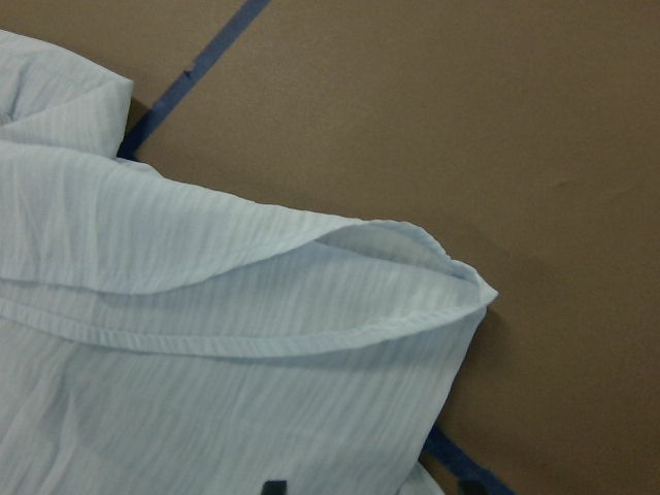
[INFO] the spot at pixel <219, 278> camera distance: 18.5cm
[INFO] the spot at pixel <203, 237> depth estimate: 18.2cm
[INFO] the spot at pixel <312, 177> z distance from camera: 20.4cm
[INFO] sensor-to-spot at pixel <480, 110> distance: 19.8cm
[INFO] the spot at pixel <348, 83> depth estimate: 21.2cm
